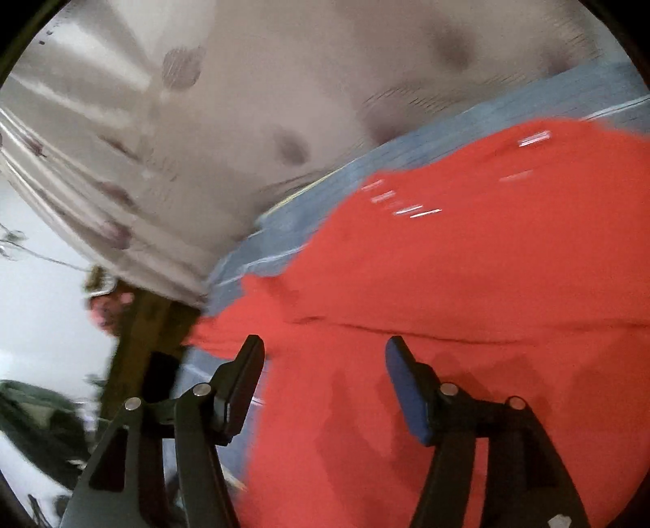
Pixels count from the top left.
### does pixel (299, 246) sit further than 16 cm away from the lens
Yes.

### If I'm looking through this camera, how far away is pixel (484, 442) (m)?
Pixel (484, 442) sits about 0.08 m away.

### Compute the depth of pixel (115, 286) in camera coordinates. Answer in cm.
Roughly 85 cm from the viewpoint.

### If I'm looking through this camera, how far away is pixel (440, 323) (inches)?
Its depth is about 5 in.

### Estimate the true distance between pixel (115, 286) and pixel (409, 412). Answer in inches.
That's roughly 49 in.

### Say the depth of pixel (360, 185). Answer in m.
0.29 m from the camera.

